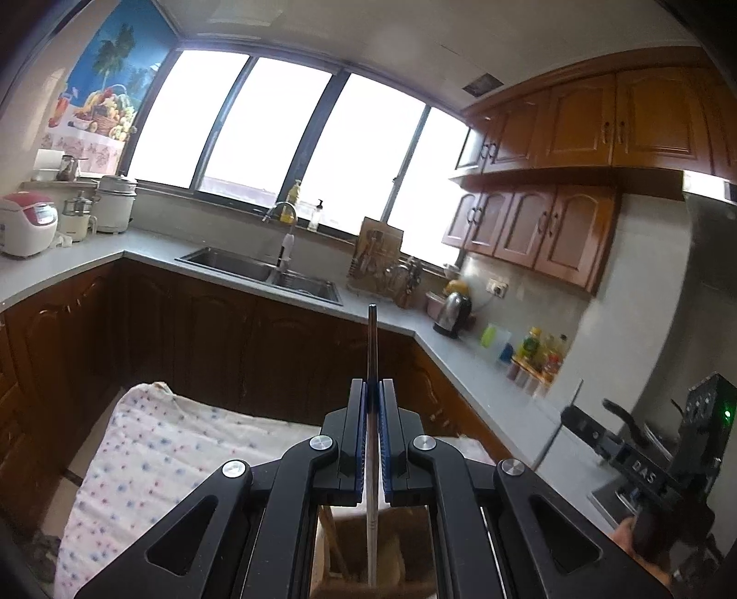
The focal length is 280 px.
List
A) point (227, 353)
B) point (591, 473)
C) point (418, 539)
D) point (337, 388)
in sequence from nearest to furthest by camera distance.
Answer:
point (418, 539), point (591, 473), point (227, 353), point (337, 388)

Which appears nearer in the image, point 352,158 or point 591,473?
point 591,473

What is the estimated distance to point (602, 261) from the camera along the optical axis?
0.739 metres

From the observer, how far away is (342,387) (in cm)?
133.1

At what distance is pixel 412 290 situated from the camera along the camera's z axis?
1.654 m

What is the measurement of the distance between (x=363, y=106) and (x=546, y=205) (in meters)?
1.364

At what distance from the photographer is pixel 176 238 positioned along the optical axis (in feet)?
4.470

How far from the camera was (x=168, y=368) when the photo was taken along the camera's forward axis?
108.3 centimetres

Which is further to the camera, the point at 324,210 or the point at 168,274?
the point at 324,210

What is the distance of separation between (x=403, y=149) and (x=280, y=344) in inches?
59.65

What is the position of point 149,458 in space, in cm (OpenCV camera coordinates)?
(-33.1, 21.1, 28.2)

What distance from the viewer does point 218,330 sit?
1097 mm

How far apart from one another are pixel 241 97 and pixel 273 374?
1791 mm

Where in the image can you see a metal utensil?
[371, 414]

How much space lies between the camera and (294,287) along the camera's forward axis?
1.333 meters

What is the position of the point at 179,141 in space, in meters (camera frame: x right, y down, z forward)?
(-1.307, -1.173, 1.303)

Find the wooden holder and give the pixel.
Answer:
[418, 547]

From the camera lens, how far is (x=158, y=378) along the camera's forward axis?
1.080 meters

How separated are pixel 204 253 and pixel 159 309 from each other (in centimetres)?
41.6
